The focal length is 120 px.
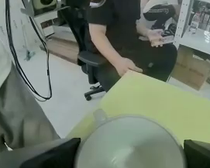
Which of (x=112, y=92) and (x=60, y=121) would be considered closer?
(x=112, y=92)

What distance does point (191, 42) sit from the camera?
2.410 ft

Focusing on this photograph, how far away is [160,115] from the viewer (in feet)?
0.758

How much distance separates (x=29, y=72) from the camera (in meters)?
1.944

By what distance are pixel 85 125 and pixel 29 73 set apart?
211.2cm

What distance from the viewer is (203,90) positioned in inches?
36.68

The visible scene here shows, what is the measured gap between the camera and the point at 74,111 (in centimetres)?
126.2

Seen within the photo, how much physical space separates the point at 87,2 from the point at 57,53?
7.253ft

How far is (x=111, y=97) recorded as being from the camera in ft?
0.937

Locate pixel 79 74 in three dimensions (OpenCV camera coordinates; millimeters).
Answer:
(-368, -132, 1694)

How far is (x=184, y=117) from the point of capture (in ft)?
0.704

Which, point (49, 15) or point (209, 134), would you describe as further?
point (49, 15)

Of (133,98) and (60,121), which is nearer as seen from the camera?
(133,98)

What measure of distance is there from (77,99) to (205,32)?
1631 millimetres

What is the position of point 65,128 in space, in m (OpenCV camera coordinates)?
(-0.406, 0.437, 1.143)

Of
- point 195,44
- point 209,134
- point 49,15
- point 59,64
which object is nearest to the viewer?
point 209,134

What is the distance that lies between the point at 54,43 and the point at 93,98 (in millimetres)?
1773

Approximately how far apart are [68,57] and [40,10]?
193.3 cm

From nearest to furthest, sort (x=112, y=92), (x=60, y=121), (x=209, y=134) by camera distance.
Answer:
(x=209, y=134), (x=112, y=92), (x=60, y=121)

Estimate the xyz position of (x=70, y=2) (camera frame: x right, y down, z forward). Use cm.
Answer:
(-5.1, -10.6, 13.8)

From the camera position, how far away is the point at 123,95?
286mm

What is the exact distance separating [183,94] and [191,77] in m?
0.956

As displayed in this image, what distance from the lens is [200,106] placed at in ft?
0.726
